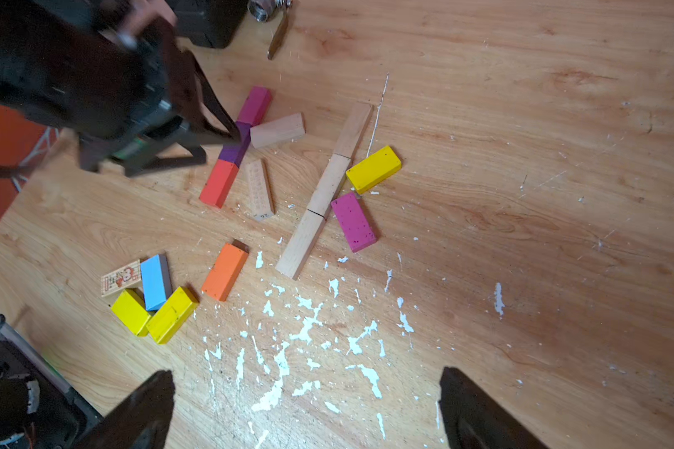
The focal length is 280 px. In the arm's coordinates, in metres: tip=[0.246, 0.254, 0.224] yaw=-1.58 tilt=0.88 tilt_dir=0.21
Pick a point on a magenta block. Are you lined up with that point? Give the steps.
Magenta block: pixel (353, 222)
Spot straight below the gripper: (361, 360)
Offset right in the image ≈ 0.002 m
Offset up in the image ≈ 0.133 m
Image right, in the arm's axes = (cos(yaw), sin(yaw)) = (cos(-1.58), sin(-1.58)) = (-0.009, -1.000)
Image up, in the arm's axes = (-sin(yaw), cos(yaw)) = (1.000, -0.009)
Move = offset right × image right + offset up × image up = 0.002 × (-0.009, -1.000) + 0.133 × (1.000, -0.009) = (0.133, -0.003) m
New position = tip + move = (0.246, 0.254) + (0.133, -0.003) = (0.379, 0.251) m
Distance to move = √(0.133² + (-0.003)²) = 0.133 m
Lined up (within 0.02 m)? 0.133 ≥ 0.02, so no
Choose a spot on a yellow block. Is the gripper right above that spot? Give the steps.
Yellow block: pixel (381, 165)
Spot straight below the gripper: (361, 360)
Offset right in the image ≈ 0.037 m
Offset up in the image ≈ 0.197 m
Image right, in the arm's axes = (cos(yaw), sin(yaw)) = (cos(-1.58), sin(-1.58)) = (-0.009, -1.000)
Image up, in the arm's axes = (-sin(yaw), cos(yaw)) = (1.000, -0.009)
Move = offset right × image right + offset up × image up = 0.037 × (-0.009, -1.000) + 0.197 × (1.000, -0.009) = (0.197, -0.039) m
New position = tip + move = (0.246, 0.254) + (0.197, -0.039) = (0.443, 0.215) m
Distance to move = √(0.197² + (-0.039)²) = 0.201 m
Lined up (within 0.02 m)? 0.201 ≥ 0.02, so no
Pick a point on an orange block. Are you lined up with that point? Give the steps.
Orange block: pixel (231, 258)
Spot straight below the gripper: (361, 360)
Offset right in the image ≈ -0.148 m
Offset up in the image ≈ 0.104 m
Image right, in the arm's axes = (cos(yaw), sin(yaw)) = (cos(-1.58), sin(-1.58)) = (-0.009, -1.000)
Image up, in the arm's axes = (-sin(yaw), cos(yaw)) = (1.000, -0.009)
Move = offset right × image right + offset up × image up = -0.148 × (-0.009, -1.000) + 0.104 × (1.000, -0.009) = (0.105, 0.147) m
New position = tip + move = (0.246, 0.254) + (0.105, 0.147) = (0.351, 0.401) m
Distance to move = √(0.105² + 0.147²) = 0.181 m
Lined up (within 0.02 m)? 0.181 ≥ 0.02, so no
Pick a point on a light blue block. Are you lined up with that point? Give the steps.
Light blue block: pixel (156, 286)
Spot straight below the gripper: (361, 360)
Offset right in the image ≈ -0.248 m
Offset up in the image ≈ 0.076 m
Image right, in the arm's axes = (cos(yaw), sin(yaw)) = (cos(-1.58), sin(-1.58)) = (-0.009, -1.000)
Image up, in the arm's axes = (-sin(yaw), cos(yaw)) = (1.000, -0.009)
Move = offset right × image right + offset up × image up = -0.248 × (-0.009, -1.000) + 0.076 × (1.000, -0.009) = (0.078, 0.247) m
New position = tip + move = (0.246, 0.254) + (0.078, 0.247) = (0.324, 0.501) m
Distance to move = √(0.078² + 0.247²) = 0.259 m
Lined up (within 0.02 m)? 0.259 ≥ 0.02, so no
